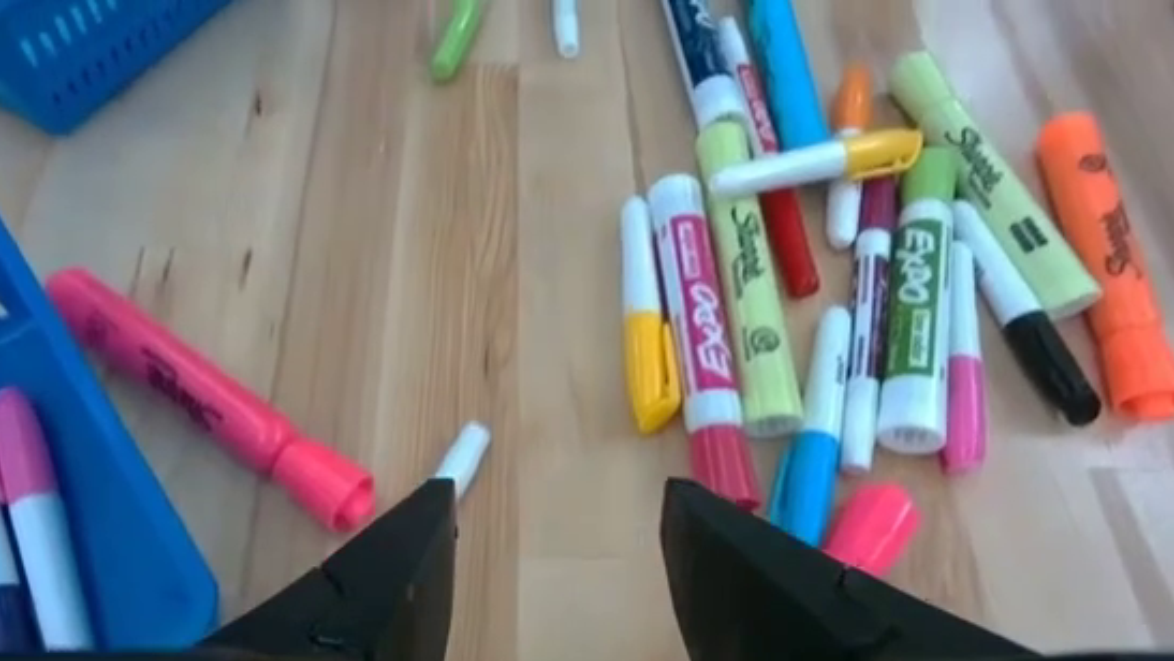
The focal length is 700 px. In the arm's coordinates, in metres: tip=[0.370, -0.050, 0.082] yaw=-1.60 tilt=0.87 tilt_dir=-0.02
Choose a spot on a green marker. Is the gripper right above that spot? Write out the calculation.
Green marker: pixel (1065, 288)
Spot straight below the gripper: (544, 629)
Gap right in the image ≈ 0.174 m
Gap up in the image ≈ 0.102 m
Image right, in the arm's axes = (cos(yaw), sin(yaw)) = (cos(-1.60), sin(-1.60)) = (-0.029, -1.000)
Image up, in the arm's axes = (-sin(yaw), cos(yaw)) = (1.000, -0.029)
Move = gap right · image right + gap up · image up = 0.174 · (-0.029, -1.000) + 0.102 · (1.000, -0.029) = (0.097, -0.177) m
New position = tip + move = (0.370, -0.050) + (0.097, -0.177) = (0.467, -0.227) m
Distance to move = √(0.097² + (-0.177)²) = 0.202 m
Lined up (within 0.02 m)? 0.202 ≥ 0.02, so no
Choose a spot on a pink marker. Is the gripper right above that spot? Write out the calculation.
Pink marker: pixel (964, 447)
Spot straight below the gripper: (544, 629)
Gap right in the image ≈ 0.126 m
Gap up in the image ≈ 0.048 m
Image right, in the arm's axes = (cos(yaw), sin(yaw)) = (cos(-1.60), sin(-1.60)) = (-0.029, -1.000)
Image up, in the arm's axes = (-sin(yaw), cos(yaw)) = (1.000, -0.029)
Move = gap right · image right + gap up · image up = 0.126 · (-0.029, -1.000) + 0.048 · (1.000, -0.029) = (0.044, -0.127) m
New position = tip + move = (0.370, -0.050) + (0.044, -0.127) = (0.414, -0.177) m
Distance to move = √(0.044² + (-0.127)²) = 0.134 m
Lined up (within 0.02 m)? 0.134 ≥ 0.02, so no
